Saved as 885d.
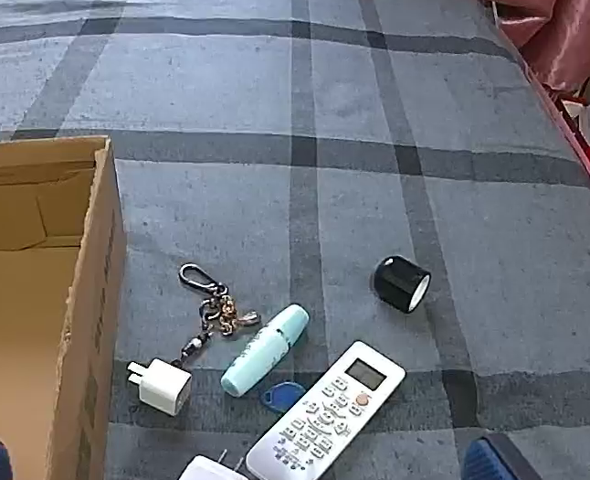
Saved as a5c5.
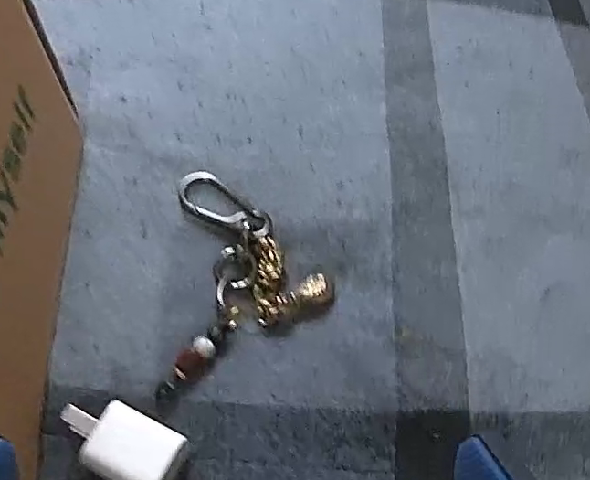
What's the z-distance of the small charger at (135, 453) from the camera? 17.2 cm
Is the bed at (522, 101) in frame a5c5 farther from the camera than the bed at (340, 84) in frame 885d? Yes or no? No
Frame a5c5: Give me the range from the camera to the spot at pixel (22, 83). 18.8 cm
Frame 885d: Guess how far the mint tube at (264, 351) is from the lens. 40.5 cm
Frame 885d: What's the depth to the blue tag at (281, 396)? 39.7 cm
